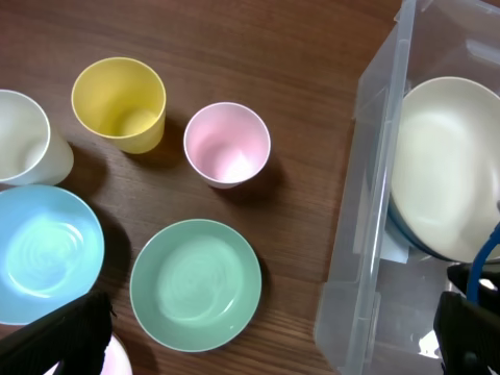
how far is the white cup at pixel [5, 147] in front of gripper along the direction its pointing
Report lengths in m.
0.23 m
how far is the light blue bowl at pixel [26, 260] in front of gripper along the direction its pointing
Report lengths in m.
0.19 m
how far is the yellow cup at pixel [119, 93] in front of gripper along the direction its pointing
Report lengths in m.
0.27 m
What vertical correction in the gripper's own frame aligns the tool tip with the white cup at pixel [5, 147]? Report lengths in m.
0.03 m down
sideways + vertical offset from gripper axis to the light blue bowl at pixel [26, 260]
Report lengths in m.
0.24 m left; 0.13 m down
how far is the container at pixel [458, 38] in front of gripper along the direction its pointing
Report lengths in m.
0.33 m
